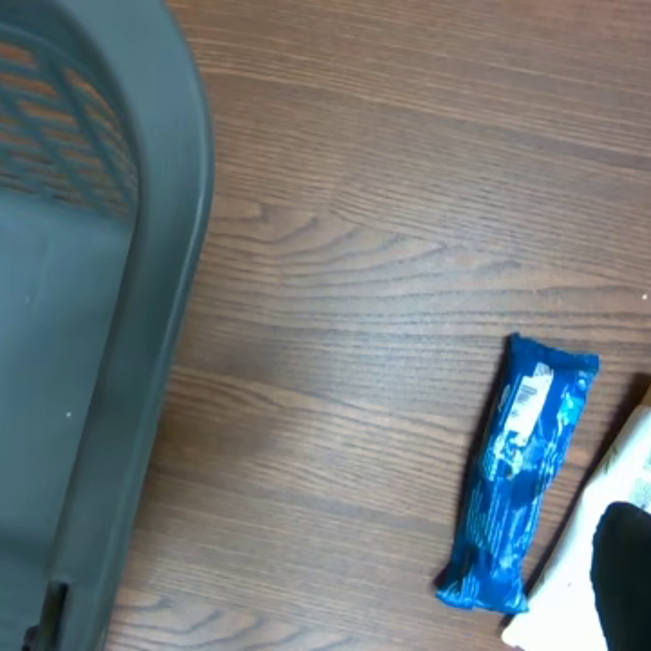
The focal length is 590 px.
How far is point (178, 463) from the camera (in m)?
0.414
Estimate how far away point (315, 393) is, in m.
0.414
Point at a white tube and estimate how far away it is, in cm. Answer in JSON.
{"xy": [648, 476], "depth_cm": 37.3}
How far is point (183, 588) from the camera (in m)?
0.414
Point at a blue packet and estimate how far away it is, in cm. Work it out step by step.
Pixel: (552, 373)
Endpoints: (479, 606), (555, 349)
Apparent size = sqrt((555 - 479)**2 + (606 - 349)**2) = 268 px
Real size ~ 17.8 cm
Depth = focal length * real size / apparent size = 590 * 17.8 / 268 = 39.2 cm
